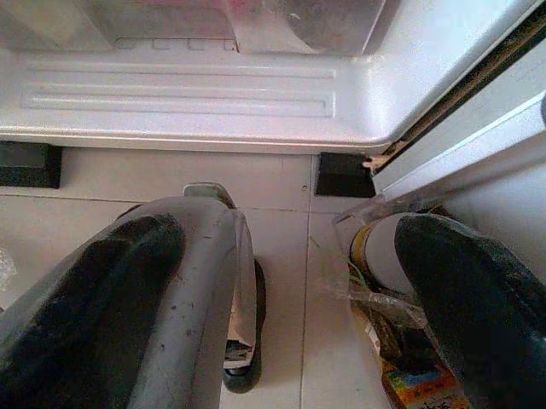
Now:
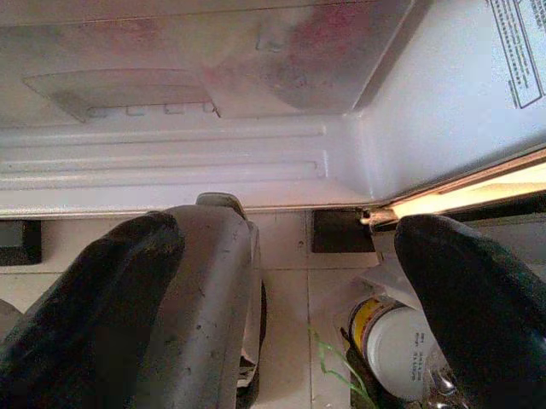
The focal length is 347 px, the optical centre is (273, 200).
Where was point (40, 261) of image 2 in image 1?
[58, 187]
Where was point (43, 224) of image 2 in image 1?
[64, 151]
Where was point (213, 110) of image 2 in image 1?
[233, 47]
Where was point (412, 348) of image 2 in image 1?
hidden
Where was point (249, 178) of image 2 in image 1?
[262, 113]
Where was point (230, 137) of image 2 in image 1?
[247, 73]
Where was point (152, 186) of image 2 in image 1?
[171, 114]
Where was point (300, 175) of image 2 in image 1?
[309, 113]
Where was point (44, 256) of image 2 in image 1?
[62, 182]
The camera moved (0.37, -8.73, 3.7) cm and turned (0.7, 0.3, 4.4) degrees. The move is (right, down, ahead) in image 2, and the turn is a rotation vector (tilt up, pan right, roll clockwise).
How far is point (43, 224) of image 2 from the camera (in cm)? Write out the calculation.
In image 1: (64, 151)
Lens distortion: small
With the camera's turn undone = (64, 151) rotated by (-0.7, -0.3, -4.4) degrees = (59, 171)
Disparity in y = 171 - 224 = -53 px
Pixels from centre = 171 - 200 = -29 px
Depth = (focal length · move down - pixels from centre · move ahead) / disparity = (347 · (-8.73) - (-29) · 3.7) / (-53) = (-3029.31 - (-107.3)) / (-53) = -2922.01 / (-53) = 55.1 cm
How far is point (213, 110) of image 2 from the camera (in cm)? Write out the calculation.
In image 1: (233, 47)
Lens distortion: small
With the camera's turn undone = (233, 47) rotated by (-0.7, -0.3, -4.4) degrees = (220, 55)
Disparity in y = 55 - 110 = -55 px
Pixels from centre = 55 - 200 = -145 px
Depth = (focal length · move down - pixels from centre · move ahead) / disparity = (347 · (-8.73) - (-145) · 3.7) / (-55) = (-3029.31 - (-536.5)) / (-55) = -2492.81 / (-55) = 45.3 cm
